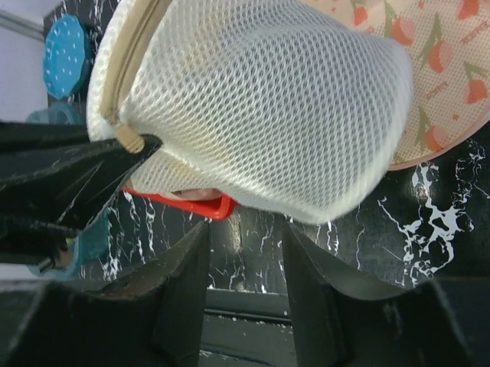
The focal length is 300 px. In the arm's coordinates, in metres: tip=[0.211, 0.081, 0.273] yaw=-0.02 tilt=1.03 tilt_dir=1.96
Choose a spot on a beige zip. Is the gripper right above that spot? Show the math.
Beige zip: at (145, 17)
Going straight down, the gripper lands at: (310, 215)
Gap right in the picture: about -0.036 m
Gap up in the picture: about 0.102 m
Picture right, in the arm's axes = (cos(yaw), sin(yaw)) = (cos(-0.02), sin(-0.02)) = (1.000, -0.020)
Picture up, in the arm's axes = (-sin(yaw), cos(yaw)) = (0.020, 1.000)
Move = gap right * picture right + gap up * picture up = -0.036 * (1.000, -0.020) + 0.102 * (0.020, 1.000) = (-0.034, 0.103) m
Target = tip + move = (0.211, 0.081) + (-0.034, 0.103) = (0.177, 0.184) m
Length of the move = sqrt((-0.034)^2 + 0.103^2) = 0.108 m
Lined up (within 0.02 m)? 0.108 >= 0.02, so no
